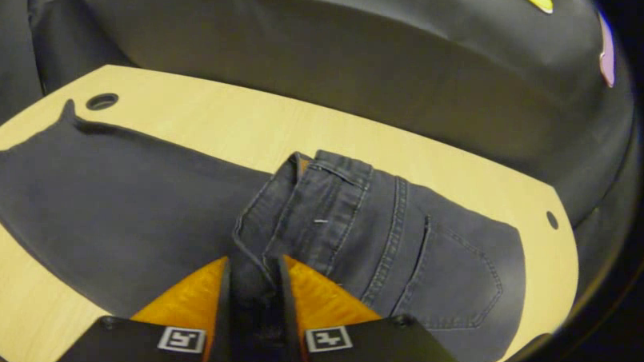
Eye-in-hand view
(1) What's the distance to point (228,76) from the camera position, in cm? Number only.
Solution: 37.3
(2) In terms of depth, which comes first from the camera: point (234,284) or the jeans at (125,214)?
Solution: point (234,284)
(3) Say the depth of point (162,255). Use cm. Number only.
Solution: 15.0
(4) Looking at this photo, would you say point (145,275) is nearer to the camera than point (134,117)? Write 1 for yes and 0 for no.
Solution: 1
